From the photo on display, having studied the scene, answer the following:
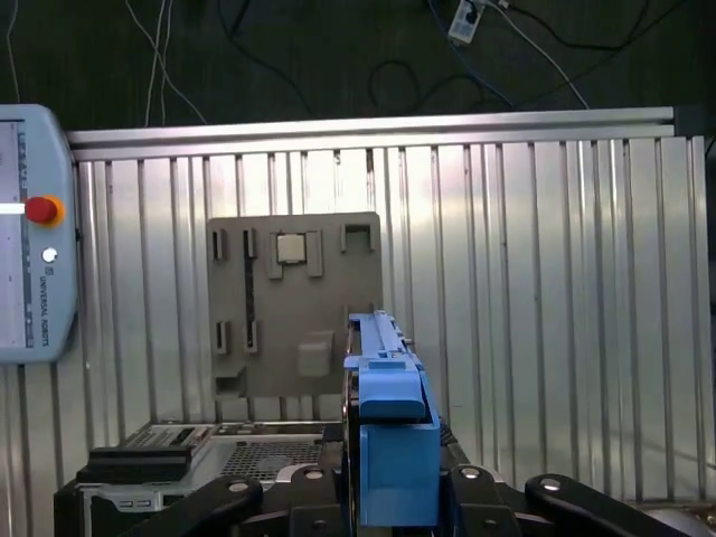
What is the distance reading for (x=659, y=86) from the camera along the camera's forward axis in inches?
55.25

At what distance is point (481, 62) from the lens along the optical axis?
54.54 inches

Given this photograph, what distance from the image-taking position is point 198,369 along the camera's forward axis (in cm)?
54.3

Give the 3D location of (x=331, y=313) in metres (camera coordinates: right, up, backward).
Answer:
(-0.028, -0.048, -0.536)

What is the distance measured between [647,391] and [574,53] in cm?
124.1

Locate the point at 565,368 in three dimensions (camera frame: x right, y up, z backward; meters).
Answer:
(0.262, -0.119, -0.550)

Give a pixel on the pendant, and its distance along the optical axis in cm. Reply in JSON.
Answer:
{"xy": [35, 234], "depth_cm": 50.3}

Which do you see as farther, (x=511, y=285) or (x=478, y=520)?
(x=511, y=285)

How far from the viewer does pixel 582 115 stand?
544 mm

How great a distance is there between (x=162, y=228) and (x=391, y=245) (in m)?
0.280

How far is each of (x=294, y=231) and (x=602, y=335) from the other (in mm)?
402

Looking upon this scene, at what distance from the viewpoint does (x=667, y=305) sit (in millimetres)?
551

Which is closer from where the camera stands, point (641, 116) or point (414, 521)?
point (414, 521)

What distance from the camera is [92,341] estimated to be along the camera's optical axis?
54.0 centimetres

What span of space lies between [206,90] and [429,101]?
696 mm

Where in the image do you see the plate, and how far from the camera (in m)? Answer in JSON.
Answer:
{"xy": [292, 302], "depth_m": 0.535}

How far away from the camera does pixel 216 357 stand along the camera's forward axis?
531mm

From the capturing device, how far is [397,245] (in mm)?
547

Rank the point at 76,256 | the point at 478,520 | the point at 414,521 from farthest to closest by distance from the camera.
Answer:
the point at 76,256 → the point at 414,521 → the point at 478,520
